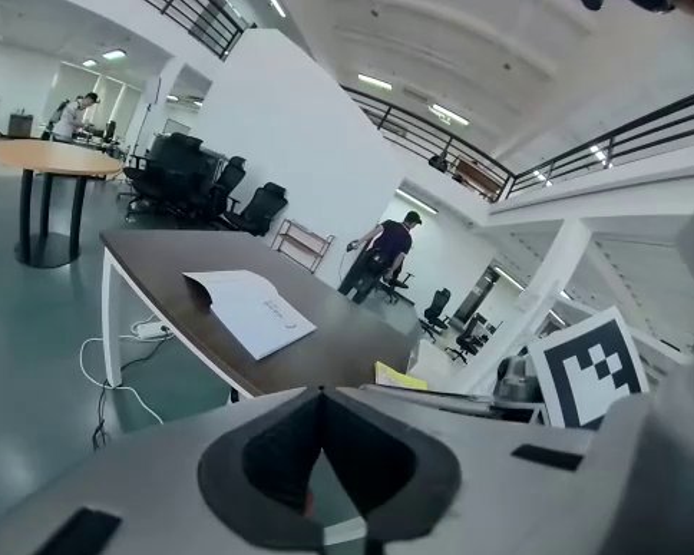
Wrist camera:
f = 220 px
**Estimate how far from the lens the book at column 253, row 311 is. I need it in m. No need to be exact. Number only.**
0.6

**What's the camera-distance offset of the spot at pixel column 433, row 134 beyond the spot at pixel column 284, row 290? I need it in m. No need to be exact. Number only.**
3.3

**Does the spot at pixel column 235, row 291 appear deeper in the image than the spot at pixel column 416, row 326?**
No

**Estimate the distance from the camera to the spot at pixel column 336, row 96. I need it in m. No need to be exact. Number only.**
2.7

